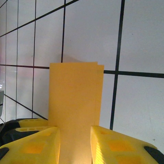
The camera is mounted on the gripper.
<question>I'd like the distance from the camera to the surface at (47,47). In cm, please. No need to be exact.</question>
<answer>roughly 25 centimetres</answer>
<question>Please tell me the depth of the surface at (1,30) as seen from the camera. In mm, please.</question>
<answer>roughly 449 millimetres</answer>
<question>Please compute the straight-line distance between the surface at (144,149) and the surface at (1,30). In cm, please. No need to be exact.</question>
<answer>roughly 54 centimetres</answer>
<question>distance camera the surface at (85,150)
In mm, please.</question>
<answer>roughly 187 millimetres</answer>
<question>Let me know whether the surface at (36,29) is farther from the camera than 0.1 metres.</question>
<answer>yes</answer>
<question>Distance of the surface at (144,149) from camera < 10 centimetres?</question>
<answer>yes</answer>
